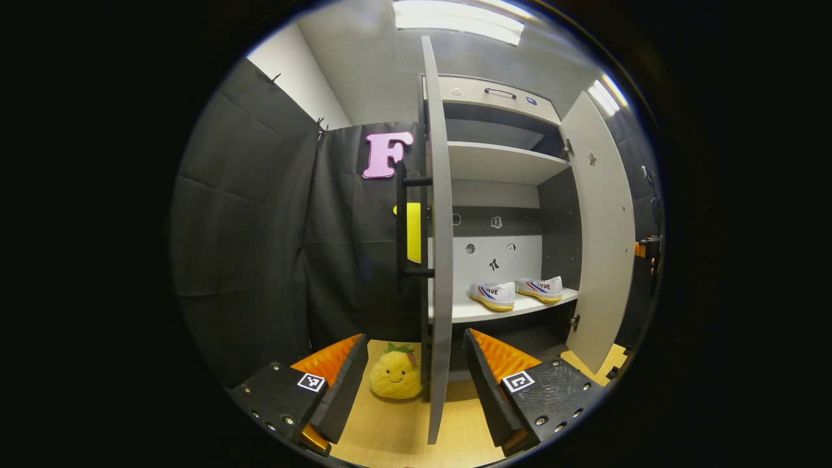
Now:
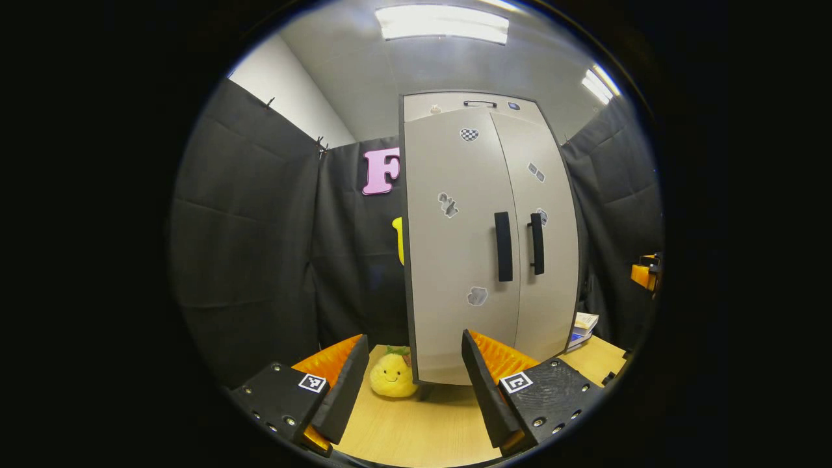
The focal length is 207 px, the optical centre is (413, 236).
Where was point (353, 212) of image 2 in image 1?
[352, 196]
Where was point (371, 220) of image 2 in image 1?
[370, 205]
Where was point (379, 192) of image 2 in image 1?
[381, 176]
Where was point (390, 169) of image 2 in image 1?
[393, 154]
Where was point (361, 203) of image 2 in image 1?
[361, 186]
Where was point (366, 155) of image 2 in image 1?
[369, 137]
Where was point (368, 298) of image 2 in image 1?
[362, 288]
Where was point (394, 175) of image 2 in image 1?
[397, 160]
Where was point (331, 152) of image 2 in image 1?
[331, 133]
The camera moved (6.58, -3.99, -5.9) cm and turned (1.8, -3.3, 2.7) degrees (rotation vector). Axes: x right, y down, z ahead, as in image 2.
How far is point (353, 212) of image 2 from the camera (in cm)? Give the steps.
Match in image 1: (352, 196)
Lens distortion: too large to triangulate
Depth by eye ≈ 117.1 cm
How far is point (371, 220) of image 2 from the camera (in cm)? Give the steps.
Match in image 1: (370, 205)
Lens distortion: small
Corrected for the turn = (370, 205) rotated by (-1.8, 3.3, -2.7) degrees = (381, 214)
Disparity in x = 381 − 371 = 10 px
Pixels from centre = 381 − 413 = -32 px
Depth = (focal length × move right − pixels from centre × move ahead) / disparity = (207 × 6.58 − (-32) × (-5.9)) / 10 = (1362.06 − 188.8) / 10 = 1173.26 / 10 = 117.3 cm
